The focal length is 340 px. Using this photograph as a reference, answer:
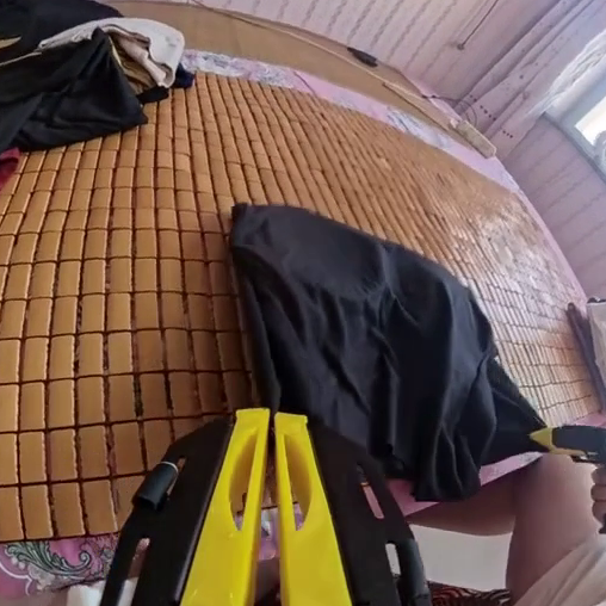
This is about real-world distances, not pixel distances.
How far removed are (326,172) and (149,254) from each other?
35.2 centimetres

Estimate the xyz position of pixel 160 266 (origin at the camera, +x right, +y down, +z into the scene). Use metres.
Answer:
(-0.134, -0.040, 0.310)

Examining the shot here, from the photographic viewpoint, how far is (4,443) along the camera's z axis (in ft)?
0.554

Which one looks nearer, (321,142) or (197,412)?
(197,412)

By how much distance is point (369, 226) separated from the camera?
517 millimetres

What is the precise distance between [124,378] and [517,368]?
0.579m

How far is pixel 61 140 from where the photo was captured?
35.7cm

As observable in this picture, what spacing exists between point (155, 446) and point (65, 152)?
1.311ft

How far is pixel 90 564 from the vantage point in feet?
0.506

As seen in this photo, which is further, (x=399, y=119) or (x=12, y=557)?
(x=399, y=119)

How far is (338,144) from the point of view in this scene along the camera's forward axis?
2.134 feet

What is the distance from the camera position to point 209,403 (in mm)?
254

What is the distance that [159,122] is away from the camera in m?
0.462

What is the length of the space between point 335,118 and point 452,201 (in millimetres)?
329

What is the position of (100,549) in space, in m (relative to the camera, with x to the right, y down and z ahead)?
(-0.144, 0.163, 0.162)

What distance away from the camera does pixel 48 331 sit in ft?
0.763

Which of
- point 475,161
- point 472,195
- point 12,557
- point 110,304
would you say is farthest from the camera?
point 475,161

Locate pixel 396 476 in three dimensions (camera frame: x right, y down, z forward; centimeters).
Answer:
(9.3, 15.9, 28.2)

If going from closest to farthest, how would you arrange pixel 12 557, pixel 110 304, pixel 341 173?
pixel 12 557
pixel 110 304
pixel 341 173

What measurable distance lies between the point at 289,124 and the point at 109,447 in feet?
2.045

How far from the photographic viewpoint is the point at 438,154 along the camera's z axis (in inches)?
38.56

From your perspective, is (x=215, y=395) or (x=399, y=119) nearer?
(x=215, y=395)

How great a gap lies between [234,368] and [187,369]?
0.133ft
